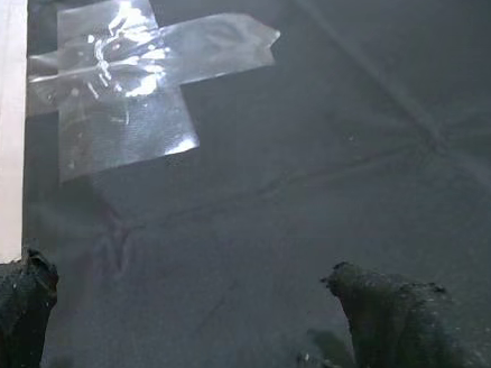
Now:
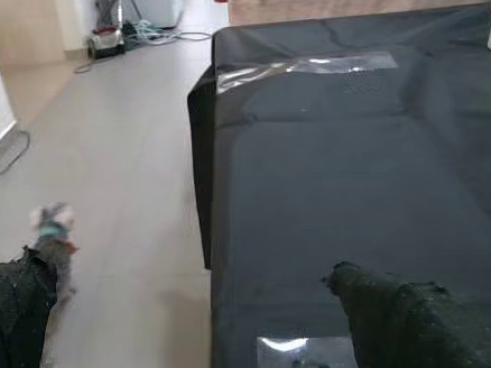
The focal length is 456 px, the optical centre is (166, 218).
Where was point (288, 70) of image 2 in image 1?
out of view
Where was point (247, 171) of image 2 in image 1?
out of view
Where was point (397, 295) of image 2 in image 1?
on the gripper
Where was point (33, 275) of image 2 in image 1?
on the gripper
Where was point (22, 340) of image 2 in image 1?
on the gripper
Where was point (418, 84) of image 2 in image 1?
out of view
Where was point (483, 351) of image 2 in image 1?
on the gripper
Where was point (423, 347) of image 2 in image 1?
on the gripper
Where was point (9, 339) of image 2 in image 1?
on the gripper
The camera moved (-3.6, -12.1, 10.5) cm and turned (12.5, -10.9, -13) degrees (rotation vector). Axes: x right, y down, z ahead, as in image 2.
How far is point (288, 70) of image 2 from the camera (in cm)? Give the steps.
Same point in image 1: out of view, so can't triangulate
Depth by eye: about 46.5 cm
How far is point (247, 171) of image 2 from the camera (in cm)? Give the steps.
Same point in image 1: out of view, so can't triangulate
Depth by eye: about 31.0 cm
